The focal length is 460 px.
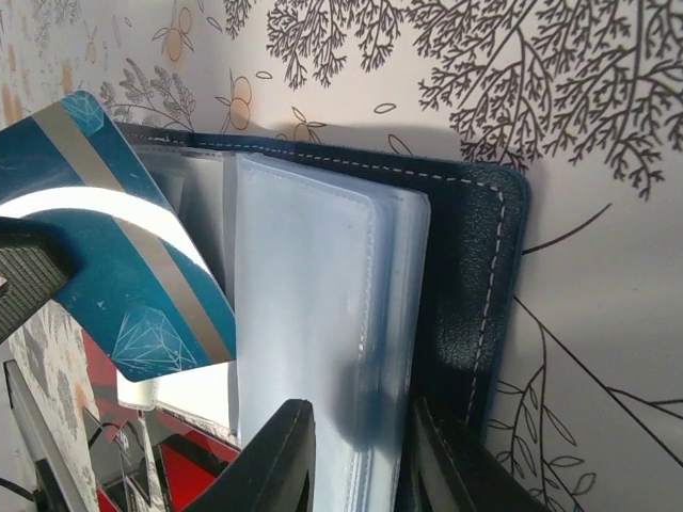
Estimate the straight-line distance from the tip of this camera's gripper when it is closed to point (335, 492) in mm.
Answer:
25

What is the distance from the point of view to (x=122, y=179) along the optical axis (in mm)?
125

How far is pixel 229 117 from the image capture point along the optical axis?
14.1cm

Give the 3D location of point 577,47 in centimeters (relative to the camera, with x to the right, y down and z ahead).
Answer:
(3.5, -3.1, 6.7)

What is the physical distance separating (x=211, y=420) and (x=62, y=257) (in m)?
0.08

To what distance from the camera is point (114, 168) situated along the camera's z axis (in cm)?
12.4

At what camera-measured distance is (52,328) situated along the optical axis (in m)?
0.39

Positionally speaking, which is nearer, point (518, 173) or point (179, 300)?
point (518, 173)

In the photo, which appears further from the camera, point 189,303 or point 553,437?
point 189,303

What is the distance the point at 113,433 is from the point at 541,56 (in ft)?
1.06

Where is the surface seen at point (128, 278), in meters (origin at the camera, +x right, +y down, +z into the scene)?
(-0.063, 0.007, 0.138)

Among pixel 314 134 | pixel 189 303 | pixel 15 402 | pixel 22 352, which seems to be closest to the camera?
pixel 314 134

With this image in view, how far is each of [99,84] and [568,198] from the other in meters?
0.22

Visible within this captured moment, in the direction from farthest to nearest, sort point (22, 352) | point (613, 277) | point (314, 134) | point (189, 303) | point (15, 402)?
point (15, 402), point (22, 352), point (189, 303), point (314, 134), point (613, 277)

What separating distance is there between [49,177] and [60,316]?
0.943 feet

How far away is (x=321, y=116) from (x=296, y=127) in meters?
0.01

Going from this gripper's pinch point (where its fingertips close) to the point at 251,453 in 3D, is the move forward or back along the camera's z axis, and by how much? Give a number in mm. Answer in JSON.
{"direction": "back", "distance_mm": 26}

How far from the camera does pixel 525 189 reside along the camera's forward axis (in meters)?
0.07

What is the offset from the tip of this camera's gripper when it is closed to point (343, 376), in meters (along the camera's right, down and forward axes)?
(-0.006, -0.009, 0.003)

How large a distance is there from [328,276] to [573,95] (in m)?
0.06

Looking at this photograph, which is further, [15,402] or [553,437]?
[15,402]

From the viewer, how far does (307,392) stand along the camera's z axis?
0.11 metres

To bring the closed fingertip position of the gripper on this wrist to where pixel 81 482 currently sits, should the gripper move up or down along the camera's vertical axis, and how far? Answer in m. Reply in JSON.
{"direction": "down", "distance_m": 0.165}

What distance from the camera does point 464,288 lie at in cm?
8.6

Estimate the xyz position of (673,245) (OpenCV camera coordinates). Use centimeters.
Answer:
(4.6, -0.1, 6.1)

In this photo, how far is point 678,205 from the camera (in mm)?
60

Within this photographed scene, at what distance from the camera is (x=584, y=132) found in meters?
0.07
